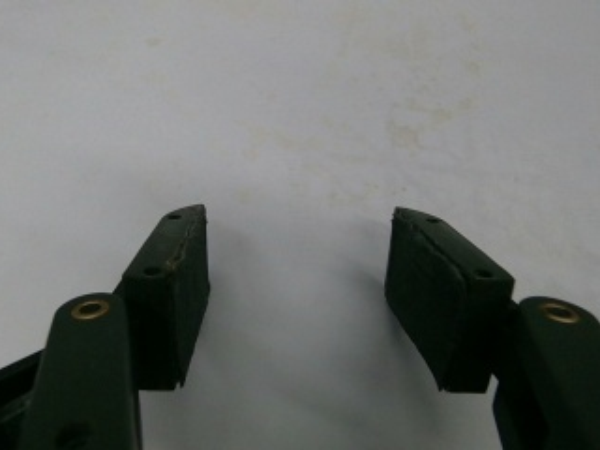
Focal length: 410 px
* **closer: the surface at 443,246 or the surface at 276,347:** the surface at 443,246
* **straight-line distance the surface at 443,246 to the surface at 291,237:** 5 centimeters
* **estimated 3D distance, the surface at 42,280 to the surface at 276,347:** 7 centimeters
